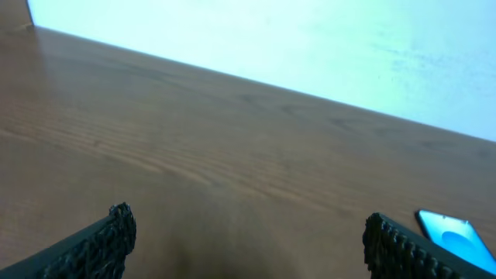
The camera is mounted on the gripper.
Question: Q: lateral offset of the phone @ (x=450, y=232) from the end effector's fingertips.
Answer: Probably 10.1 inches to the right.

Question: How much further along its pointing direction must the tool tip go to reach the level of the phone @ (x=450, y=232)?
Answer: 6.4 inches or so.

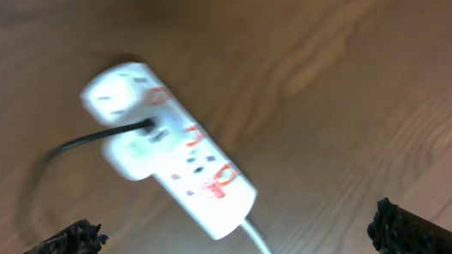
Question: Q: lateral offset of the socket @ (x=173, y=153) from the end effector's fingertips.
Answer: Probably 2.0 inches to the left.

Question: How much further along its pointing direction must the tool tip go to reach the level of the socket @ (x=173, y=153)?
Answer: 6.9 inches or so.

